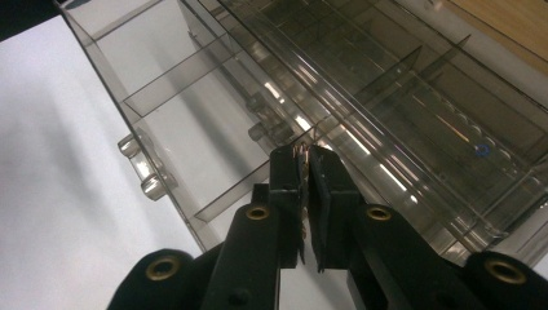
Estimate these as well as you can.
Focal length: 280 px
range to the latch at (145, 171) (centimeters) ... 13
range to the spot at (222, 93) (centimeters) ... 24
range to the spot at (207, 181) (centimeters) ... 21
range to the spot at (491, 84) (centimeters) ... 19
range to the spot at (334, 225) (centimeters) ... 8
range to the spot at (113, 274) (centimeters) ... 19
